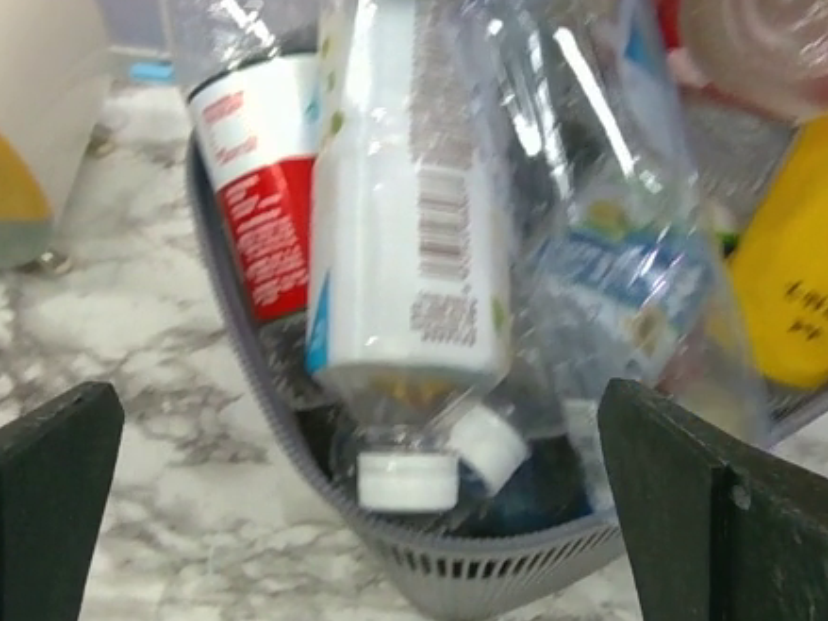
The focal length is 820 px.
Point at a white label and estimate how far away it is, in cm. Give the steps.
Position in the image: (255, 110)
Opposite edges: (246, 69), (277, 160)
Size in the image = √((277 − 246)² + (160 − 69)²) = 96 px
Actual size ≈ 3.6 cm
Distance from the camera = focal length × actual size ÷ size in the image = 820 × 3.6 ÷ 96 = 30.8 cm
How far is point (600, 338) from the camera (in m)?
0.263
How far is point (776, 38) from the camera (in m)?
0.222
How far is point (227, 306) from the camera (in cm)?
29.5
